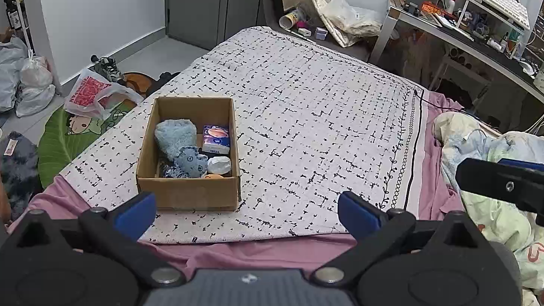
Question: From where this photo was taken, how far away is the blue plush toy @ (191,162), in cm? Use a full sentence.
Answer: In camera coordinates, the blue plush toy @ (191,162) has a depth of 46.2 centimeters.

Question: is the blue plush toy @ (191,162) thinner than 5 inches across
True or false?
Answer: true

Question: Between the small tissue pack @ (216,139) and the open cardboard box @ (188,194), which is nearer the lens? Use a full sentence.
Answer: In the comparison between the open cardboard box @ (188,194) and the small tissue pack @ (216,139), the closer to the camera is the open cardboard box.

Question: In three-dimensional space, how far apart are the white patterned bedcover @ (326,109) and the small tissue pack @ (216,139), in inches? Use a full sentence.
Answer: The vector from the white patterned bedcover @ (326,109) to the small tissue pack @ (216,139) has a length of 12.1 inches.

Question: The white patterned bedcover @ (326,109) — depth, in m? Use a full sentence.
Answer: The white patterned bedcover @ (326,109) lies at roughly 0.686 meters from the camera.

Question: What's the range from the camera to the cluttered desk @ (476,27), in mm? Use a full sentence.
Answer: The distance between the lens and the cluttered desk @ (476,27) is 870 millimeters.

